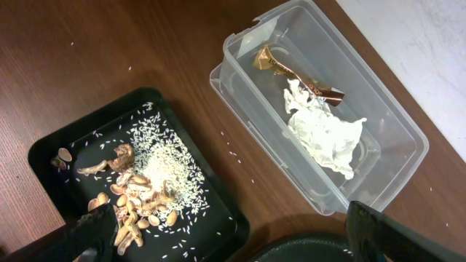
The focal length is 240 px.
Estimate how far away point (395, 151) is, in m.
0.41
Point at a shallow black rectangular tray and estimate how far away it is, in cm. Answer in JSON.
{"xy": [70, 192], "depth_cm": 32.7}
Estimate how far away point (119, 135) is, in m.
0.36
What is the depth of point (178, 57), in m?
0.41
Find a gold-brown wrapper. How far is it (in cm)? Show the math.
Pixel: (266, 62)
Opposite edges: (258, 54), (342, 97)
Size in the image = sqrt((342 - 258)^2 + (97 - 54)^2) = 94 px
Physical size ≈ 16.8 cm
Depth = focal length * physical size / size in the image = 240 * 16.8 / 94 = 42.9 cm
